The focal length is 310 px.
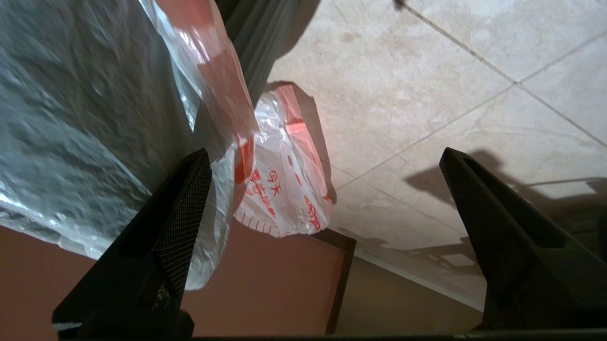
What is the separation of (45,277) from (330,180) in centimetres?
58.6

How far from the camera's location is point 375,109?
1.342 feet

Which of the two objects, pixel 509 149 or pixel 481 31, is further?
pixel 509 149

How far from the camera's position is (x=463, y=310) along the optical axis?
1.049m

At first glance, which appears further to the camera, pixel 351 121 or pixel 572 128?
pixel 351 121

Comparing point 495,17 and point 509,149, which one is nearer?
point 495,17

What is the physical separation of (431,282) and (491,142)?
775mm

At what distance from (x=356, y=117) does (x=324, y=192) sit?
0.194 metres

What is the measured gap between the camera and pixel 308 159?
1.566 ft

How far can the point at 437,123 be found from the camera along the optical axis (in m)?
0.396

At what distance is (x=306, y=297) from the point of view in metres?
0.807

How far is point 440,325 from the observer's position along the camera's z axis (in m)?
1.008

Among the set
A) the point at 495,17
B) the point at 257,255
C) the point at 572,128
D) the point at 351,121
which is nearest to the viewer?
the point at 495,17

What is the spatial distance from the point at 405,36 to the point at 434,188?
0.312m

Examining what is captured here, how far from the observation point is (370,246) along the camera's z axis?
91.1cm

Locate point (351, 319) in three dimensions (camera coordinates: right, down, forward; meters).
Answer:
(0.142, 0.435, 0.894)

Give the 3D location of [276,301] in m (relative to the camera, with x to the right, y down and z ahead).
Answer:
(-0.067, 0.329, 0.771)

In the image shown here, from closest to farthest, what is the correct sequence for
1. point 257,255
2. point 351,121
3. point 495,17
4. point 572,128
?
1. point 495,17
2. point 572,128
3. point 351,121
4. point 257,255

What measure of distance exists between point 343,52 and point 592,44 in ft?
0.720

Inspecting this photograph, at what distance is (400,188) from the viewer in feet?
1.877

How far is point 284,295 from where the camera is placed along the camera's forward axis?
30.95 inches

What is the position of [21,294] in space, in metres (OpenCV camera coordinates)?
(-0.523, 0.230, 0.568)

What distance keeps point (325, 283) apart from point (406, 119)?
22.91 inches
